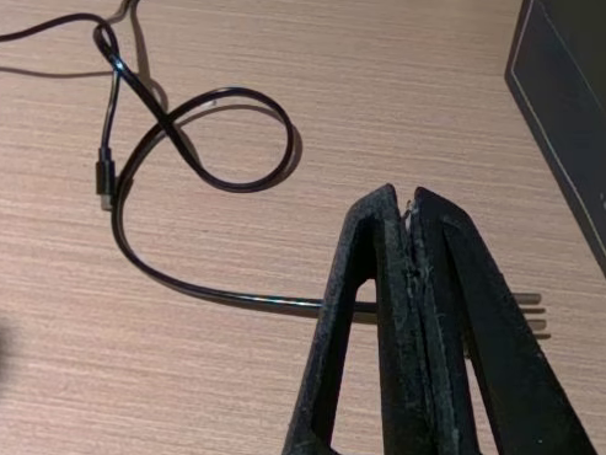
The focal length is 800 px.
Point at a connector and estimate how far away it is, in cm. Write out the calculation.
Location: (103, 160)
Opposite edges: (106, 149), (106, 210)
Size in pixels = 210 - 149 = 61 px
Actual size ≈ 3.0 cm
Distance from the camera = focal length · actual size / size in pixels = 800 · 3.0 / 61 = 39.3 cm
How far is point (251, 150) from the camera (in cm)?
41.0
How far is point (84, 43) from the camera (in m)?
0.464
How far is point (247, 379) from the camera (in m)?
0.321
